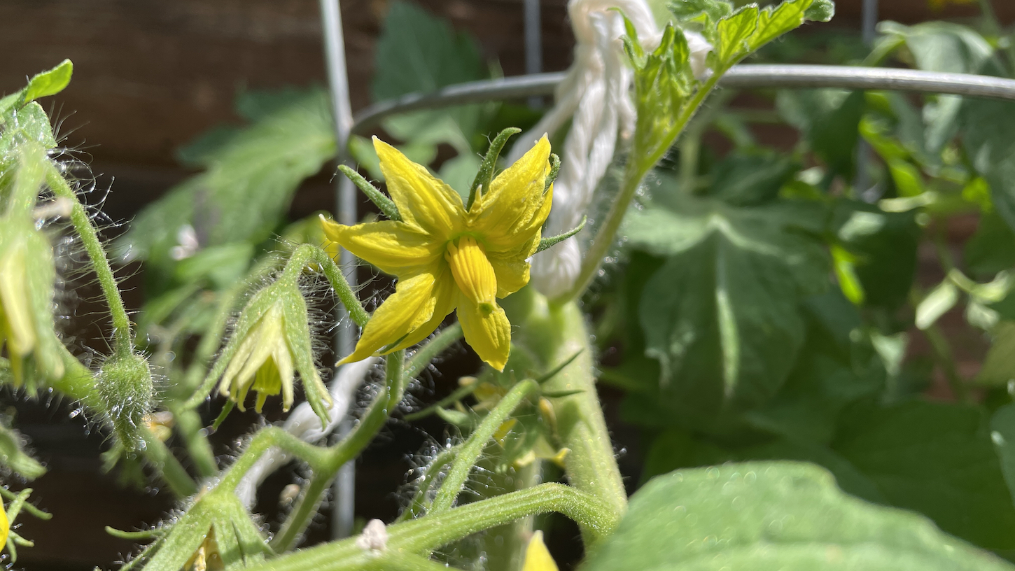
To grasp the flower bud at [273, 351], the gripper must open about 9 mm.
The small yellow flower at bottom at [450, 252] is roughly 27 mm across.
